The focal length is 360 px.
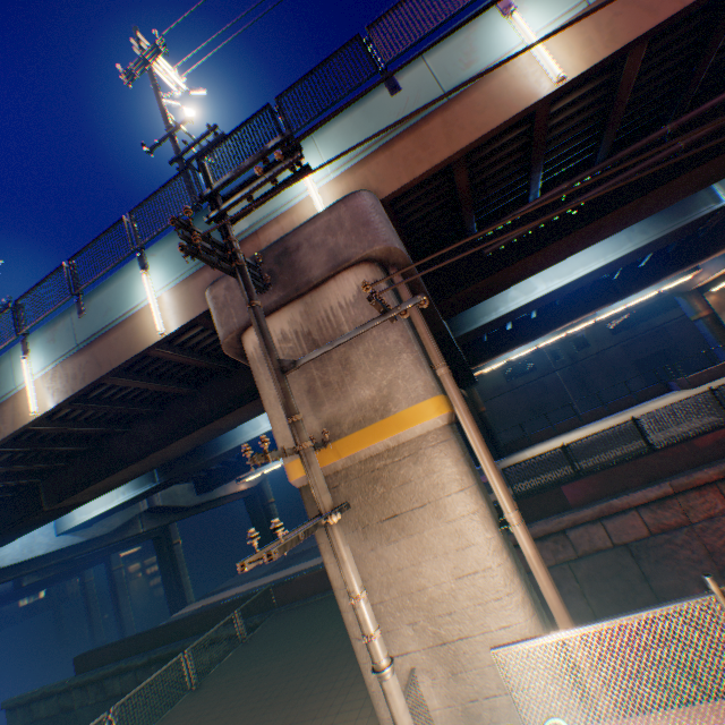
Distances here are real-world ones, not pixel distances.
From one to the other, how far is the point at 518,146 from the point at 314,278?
18.1 ft

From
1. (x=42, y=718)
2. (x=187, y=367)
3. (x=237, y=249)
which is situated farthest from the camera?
(x=42, y=718)

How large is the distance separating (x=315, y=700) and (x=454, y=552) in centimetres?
592

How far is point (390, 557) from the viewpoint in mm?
5988

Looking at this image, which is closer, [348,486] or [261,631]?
[348,486]

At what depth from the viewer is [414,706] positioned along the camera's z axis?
560 cm

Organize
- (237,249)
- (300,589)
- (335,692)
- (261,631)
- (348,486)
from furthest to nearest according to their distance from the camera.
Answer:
(300,589), (261,631), (335,692), (348,486), (237,249)

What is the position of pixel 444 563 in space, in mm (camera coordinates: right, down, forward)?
(1291, 3161, 5699)

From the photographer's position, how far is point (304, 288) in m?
7.00

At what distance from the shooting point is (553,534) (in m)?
13.0

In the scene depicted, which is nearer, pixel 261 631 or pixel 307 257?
pixel 307 257

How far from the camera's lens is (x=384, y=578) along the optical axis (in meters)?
5.98

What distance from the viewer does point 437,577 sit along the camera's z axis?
225 inches

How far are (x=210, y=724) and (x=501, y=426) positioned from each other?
40829 millimetres

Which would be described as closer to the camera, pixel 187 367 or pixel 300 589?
pixel 187 367

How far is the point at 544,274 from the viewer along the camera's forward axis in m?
14.6

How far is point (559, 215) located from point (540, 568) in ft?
27.0

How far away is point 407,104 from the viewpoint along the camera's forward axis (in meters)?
7.62

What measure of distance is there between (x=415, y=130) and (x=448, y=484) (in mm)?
6984

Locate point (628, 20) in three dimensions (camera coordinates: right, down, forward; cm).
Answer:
(469, -602, 639)

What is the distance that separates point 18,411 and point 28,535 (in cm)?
1599

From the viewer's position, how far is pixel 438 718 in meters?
5.47

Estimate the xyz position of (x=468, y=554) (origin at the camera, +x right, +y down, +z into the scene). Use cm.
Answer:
(164, 297, 560)
